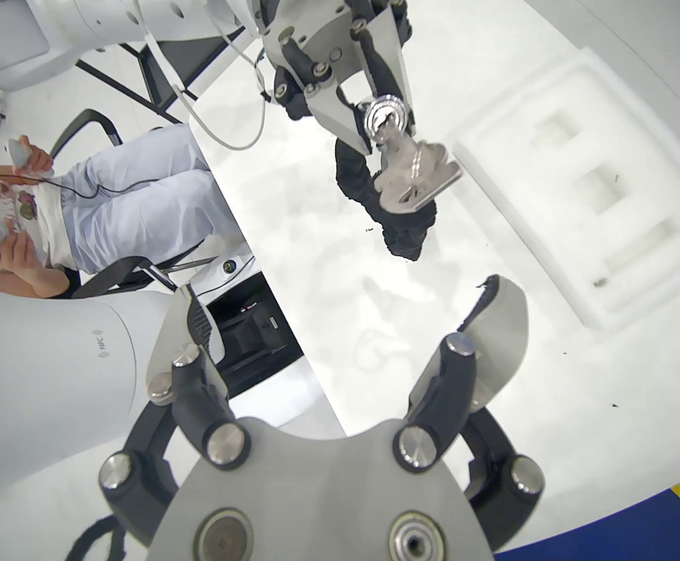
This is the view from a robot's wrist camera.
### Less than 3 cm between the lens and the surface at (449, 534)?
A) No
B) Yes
A)

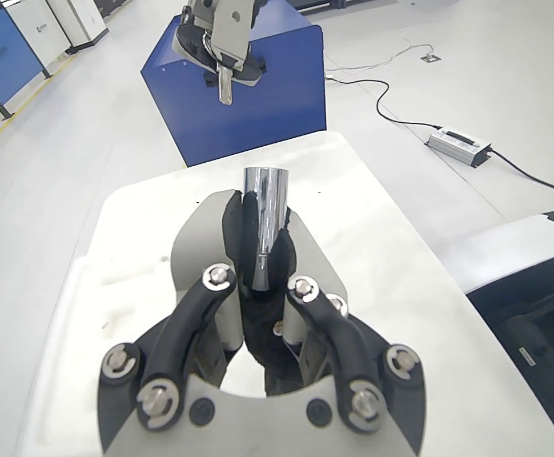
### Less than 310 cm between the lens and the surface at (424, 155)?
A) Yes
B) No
A)

